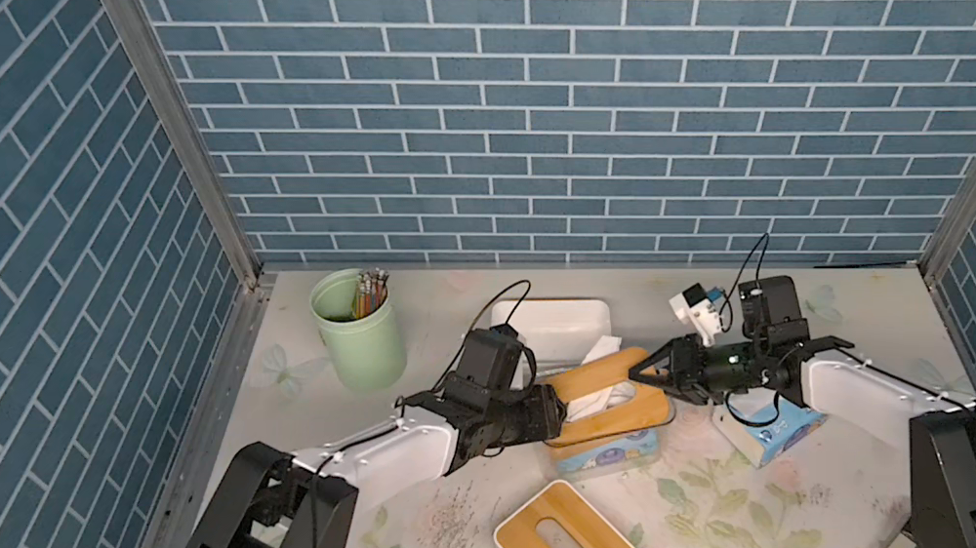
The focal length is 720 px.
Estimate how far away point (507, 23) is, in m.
0.934
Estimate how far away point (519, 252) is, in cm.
124.6
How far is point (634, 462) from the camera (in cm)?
98.4
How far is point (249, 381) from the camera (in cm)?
108.3
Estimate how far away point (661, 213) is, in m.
1.178
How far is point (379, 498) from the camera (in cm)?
58.4
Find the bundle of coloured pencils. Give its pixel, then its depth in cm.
(371, 286), 95.8 cm
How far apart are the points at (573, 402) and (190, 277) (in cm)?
62.7
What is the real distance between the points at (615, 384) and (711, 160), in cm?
39.9
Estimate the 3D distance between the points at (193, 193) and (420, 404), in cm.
65.6
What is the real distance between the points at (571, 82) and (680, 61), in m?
0.151
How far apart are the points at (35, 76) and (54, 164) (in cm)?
9.2
